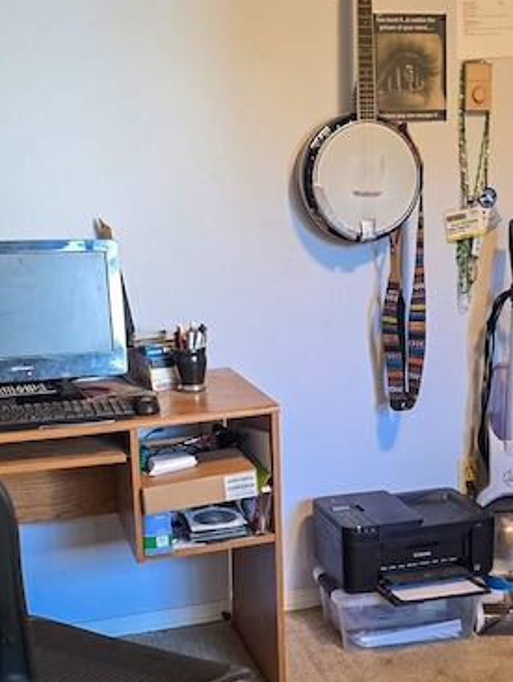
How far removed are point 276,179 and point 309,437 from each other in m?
0.74

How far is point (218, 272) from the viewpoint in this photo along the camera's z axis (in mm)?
2740

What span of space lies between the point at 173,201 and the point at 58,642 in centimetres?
143

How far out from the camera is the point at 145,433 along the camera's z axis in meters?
2.51

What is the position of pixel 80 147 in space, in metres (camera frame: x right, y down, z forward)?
(-0.44, -0.49, 2.61)

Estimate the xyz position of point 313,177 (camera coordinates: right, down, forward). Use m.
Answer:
(0.16, -0.43, 2.69)

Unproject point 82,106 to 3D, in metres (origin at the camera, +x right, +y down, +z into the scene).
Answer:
(-0.43, -0.59, 2.60)

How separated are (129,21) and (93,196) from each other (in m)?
0.44

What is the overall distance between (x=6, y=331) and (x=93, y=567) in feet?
2.48

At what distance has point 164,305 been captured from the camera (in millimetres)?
2717

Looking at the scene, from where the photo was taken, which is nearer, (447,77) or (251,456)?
(251,456)

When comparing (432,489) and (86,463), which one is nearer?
(86,463)

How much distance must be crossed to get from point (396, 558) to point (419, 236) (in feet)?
3.02

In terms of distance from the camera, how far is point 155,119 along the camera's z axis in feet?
8.69

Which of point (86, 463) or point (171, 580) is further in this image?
point (171, 580)

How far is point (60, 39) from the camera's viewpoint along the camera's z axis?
2570mm

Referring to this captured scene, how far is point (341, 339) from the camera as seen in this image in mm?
2862

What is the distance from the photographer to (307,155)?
2.71m

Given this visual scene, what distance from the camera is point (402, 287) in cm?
284

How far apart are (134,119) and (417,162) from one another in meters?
0.76

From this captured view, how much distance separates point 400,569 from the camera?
263 cm
